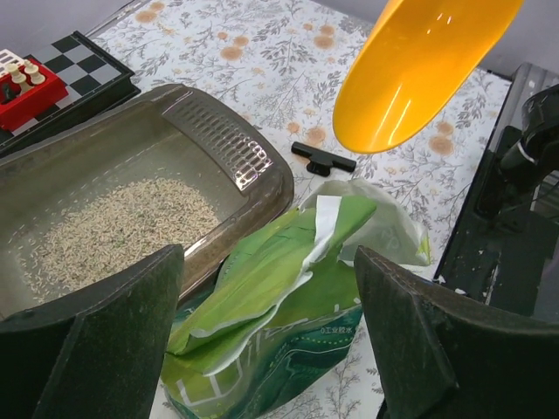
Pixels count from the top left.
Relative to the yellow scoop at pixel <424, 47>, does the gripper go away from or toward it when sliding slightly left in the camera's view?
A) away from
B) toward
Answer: A
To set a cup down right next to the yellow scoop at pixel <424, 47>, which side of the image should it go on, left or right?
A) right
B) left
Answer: A
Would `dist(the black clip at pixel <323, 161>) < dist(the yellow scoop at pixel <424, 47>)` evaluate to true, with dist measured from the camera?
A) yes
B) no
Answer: B
